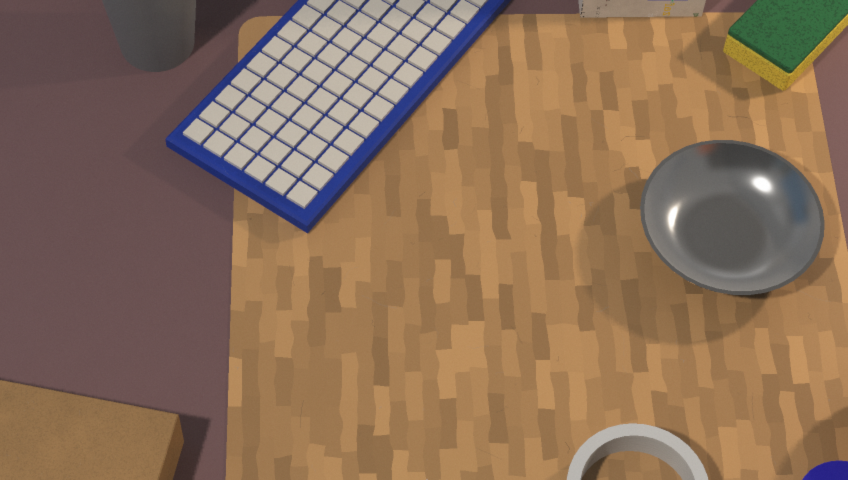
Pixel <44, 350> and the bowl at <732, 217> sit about 0.5 m from each other.
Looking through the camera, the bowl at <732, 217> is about 1.3 m away.
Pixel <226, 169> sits 1.3 m from the camera.
